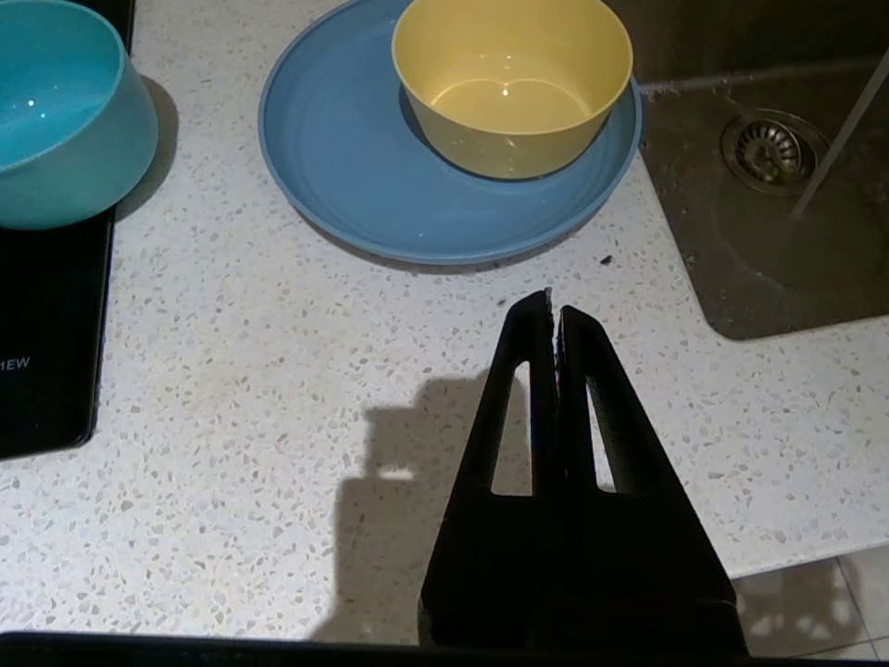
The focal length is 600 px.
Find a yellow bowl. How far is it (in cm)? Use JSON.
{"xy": [515, 66], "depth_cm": 34.8}
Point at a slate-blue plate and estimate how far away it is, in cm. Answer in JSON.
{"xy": [425, 214], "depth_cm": 30.9}
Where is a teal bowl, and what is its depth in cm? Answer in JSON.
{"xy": [26, 112], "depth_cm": 32.3}
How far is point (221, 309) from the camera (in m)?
0.29
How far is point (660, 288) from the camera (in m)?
0.30
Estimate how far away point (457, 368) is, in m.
0.28
